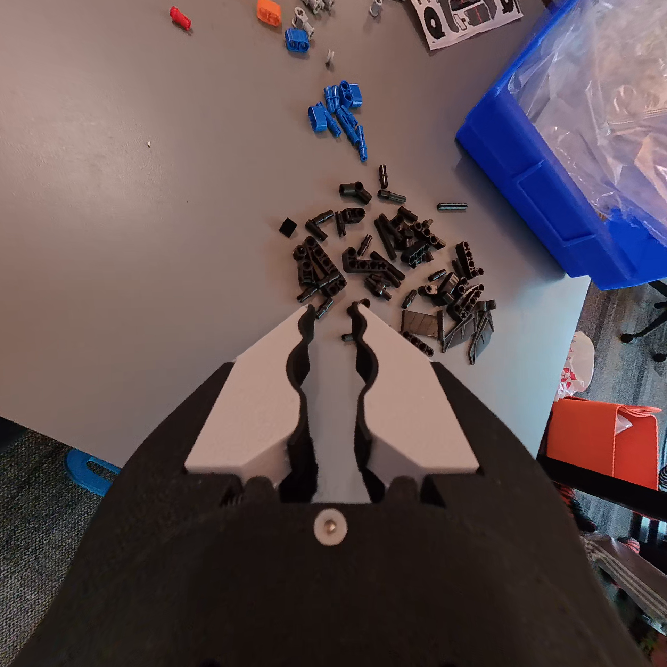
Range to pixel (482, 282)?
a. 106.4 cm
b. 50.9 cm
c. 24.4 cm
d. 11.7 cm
c
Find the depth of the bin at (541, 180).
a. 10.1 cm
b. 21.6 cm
b
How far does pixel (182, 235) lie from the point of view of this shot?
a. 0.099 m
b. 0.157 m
b
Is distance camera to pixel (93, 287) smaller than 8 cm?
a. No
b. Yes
a
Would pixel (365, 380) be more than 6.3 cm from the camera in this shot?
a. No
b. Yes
b
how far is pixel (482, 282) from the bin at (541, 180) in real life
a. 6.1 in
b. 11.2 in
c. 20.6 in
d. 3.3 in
d
